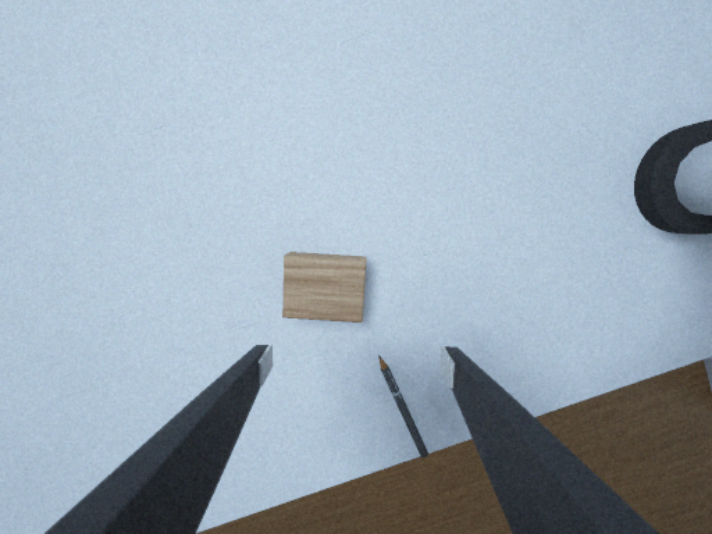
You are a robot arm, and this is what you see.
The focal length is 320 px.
| range to the pencil at (403, 408) | 12.1 inches. |
| the block at (324, 287) depth | 10.6 inches. |
| camera-to-pixel (231, 524) distance | 50.3 inches. |
